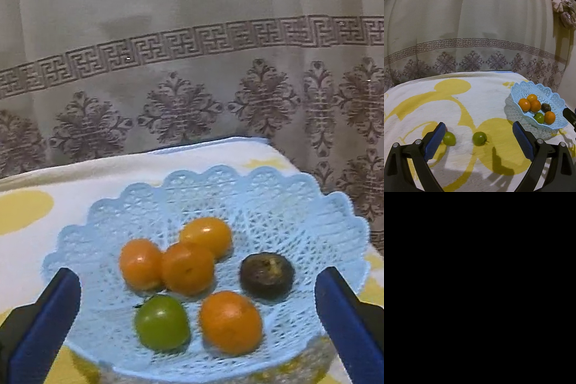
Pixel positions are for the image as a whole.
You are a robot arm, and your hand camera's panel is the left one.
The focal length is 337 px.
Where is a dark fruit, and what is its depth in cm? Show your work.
Position in the image: (265, 274)
Endpoints: (239, 277), (294, 277)
Size in the image = 294 - 239 = 55 px
True size ≈ 3.8 cm
Distance from the camera = focal length * true size / size in the image = 337 * 3.8 / 55 = 23.3 cm
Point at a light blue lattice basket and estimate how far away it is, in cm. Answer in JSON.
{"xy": [319, 218], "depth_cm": 24.3}
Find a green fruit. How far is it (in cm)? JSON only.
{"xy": [161, 322], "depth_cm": 18.7}
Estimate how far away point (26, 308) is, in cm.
8.5
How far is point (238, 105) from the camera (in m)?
0.57
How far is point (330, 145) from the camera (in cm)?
50.6
